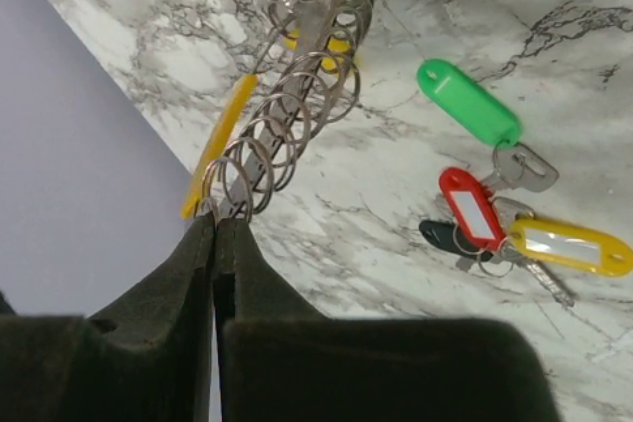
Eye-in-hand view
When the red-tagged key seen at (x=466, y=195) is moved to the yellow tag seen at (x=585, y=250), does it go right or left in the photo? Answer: right
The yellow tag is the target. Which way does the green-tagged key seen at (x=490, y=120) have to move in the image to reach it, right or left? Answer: right
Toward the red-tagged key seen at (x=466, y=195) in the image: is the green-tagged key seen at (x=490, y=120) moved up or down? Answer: down
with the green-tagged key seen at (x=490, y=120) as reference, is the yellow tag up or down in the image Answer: down
